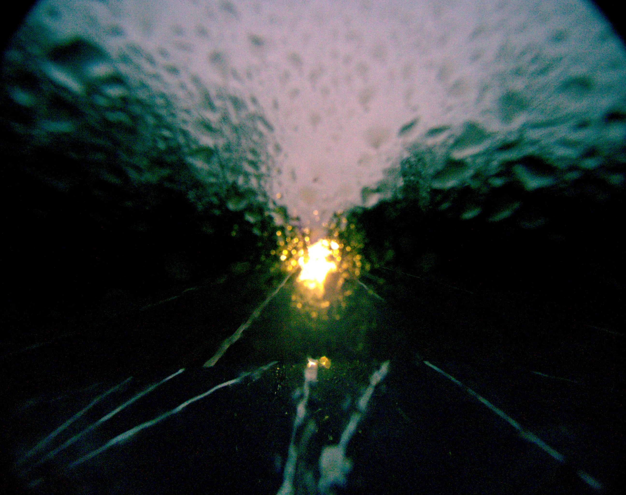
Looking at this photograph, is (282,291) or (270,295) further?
(282,291)

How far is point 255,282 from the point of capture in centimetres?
1196

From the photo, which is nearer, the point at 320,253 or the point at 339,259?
the point at 339,259

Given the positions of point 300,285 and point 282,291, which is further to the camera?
point 300,285

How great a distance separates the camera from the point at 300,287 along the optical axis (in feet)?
30.7

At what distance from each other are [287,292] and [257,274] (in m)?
7.93

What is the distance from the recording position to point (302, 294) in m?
7.82

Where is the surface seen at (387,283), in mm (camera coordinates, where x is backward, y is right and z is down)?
(-9996, 3317, 1501)

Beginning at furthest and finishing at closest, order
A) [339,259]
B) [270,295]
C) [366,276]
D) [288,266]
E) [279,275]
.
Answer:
[339,259] → [288,266] → [279,275] → [366,276] → [270,295]

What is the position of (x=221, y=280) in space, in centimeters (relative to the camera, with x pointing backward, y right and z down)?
(-1370, -578, 189)

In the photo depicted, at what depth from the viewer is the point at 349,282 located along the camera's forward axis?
10.1 meters

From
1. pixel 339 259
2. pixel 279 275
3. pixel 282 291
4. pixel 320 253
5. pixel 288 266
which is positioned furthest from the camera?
pixel 320 253

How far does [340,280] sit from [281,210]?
3205cm

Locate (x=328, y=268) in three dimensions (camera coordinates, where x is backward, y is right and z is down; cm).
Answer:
(-1672, 108, 142)

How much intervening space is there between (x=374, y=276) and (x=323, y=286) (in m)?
4.17

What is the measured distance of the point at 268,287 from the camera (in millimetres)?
10146

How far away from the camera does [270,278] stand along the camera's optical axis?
13044 millimetres

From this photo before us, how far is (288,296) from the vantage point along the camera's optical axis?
7.62 metres

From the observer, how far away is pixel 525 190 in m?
21.6

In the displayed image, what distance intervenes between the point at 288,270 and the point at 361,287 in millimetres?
8906

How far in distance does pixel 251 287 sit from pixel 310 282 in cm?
291

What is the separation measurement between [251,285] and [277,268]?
8.53 metres

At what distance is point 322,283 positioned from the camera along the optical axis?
9.75 metres
